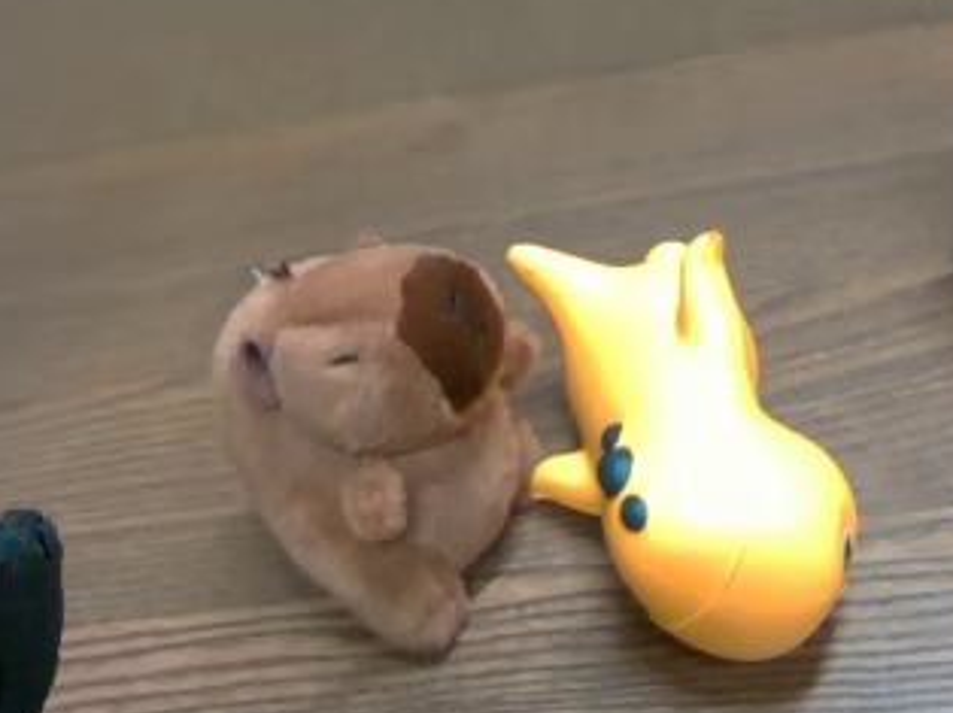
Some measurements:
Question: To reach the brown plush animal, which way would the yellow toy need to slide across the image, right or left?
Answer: Left

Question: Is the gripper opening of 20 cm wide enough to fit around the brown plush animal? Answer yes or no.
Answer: Yes

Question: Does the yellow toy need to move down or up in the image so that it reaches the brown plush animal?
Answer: Up

